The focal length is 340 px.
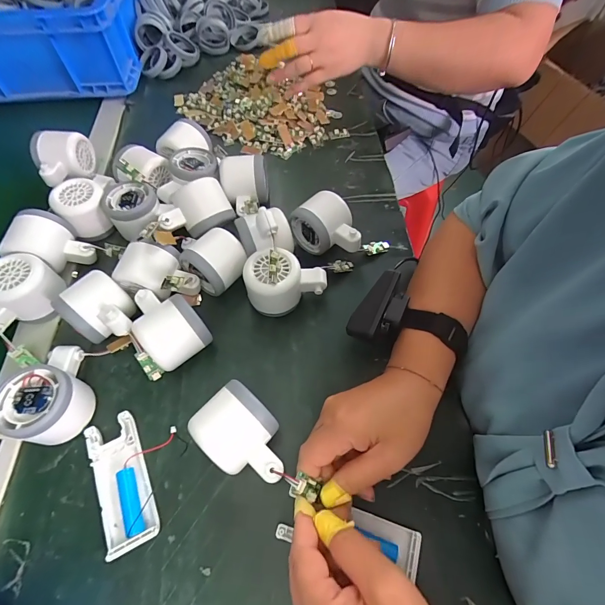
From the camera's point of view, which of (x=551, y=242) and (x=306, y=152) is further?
(x=306, y=152)

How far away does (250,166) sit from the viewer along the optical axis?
410 mm

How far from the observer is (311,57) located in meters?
0.46

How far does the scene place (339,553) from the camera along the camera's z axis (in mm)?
213

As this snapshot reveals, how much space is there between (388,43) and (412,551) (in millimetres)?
574

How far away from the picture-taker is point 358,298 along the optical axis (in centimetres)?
38.2

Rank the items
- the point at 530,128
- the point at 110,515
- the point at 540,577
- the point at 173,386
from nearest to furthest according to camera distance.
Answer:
the point at 540,577 < the point at 110,515 < the point at 173,386 < the point at 530,128

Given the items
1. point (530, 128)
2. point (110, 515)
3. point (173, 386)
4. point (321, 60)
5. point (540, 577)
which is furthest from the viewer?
point (530, 128)

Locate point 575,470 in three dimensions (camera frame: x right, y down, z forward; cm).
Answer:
(16.3, 10.0, 20.0)

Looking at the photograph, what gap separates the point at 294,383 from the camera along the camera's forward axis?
0.34 m

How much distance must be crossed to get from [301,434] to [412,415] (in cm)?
11.1

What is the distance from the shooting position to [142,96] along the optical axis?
576mm

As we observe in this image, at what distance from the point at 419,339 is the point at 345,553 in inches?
6.54

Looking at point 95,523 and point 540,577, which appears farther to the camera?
point 95,523

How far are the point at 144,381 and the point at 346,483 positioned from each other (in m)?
0.21

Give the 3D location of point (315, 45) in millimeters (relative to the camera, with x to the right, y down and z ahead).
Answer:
(17, -344, 450)

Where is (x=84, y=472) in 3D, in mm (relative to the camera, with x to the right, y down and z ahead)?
(-191, 149, 293)

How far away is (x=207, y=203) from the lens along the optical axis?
0.38 meters

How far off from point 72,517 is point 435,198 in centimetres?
90.8

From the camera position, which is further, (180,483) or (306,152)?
(306,152)

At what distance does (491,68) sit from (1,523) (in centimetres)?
74.2

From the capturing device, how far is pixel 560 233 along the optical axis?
0.791 feet

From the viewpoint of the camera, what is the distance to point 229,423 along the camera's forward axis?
262 millimetres
